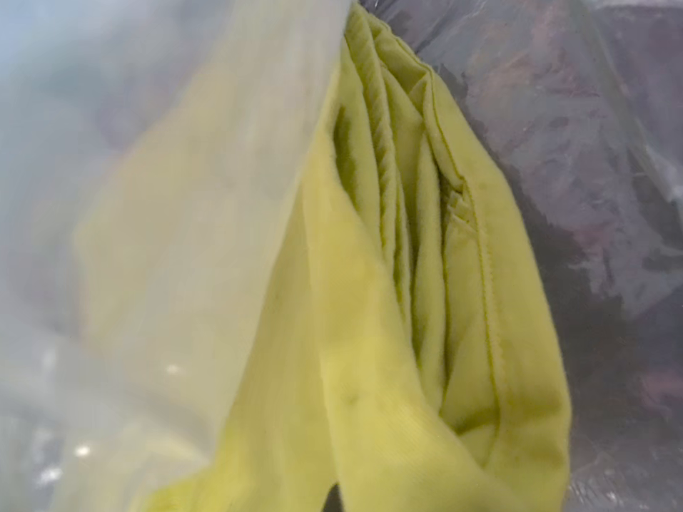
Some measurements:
camera range gap pixel (x=554, y=215) over pixel (x=424, y=509):
11.6 centimetres.
pixel (x=636, y=318) camera depth:
16.3 centimetres.
real distance pixel (x=473, y=119) to pixel (x=424, y=509):
18.2 centimetres.
camera-to-pixel (x=473, y=119) distance:
21.9 centimetres.
pixel (x=631, y=224) distance to camera:
17.0 centimetres.
less depth (pixel (x=666, y=306) vs pixel (x=503, y=80)):
Pixel (x=666, y=306).
d(pixel (x=666, y=306), pixel (x=631, y=224)):
3.1 centimetres.
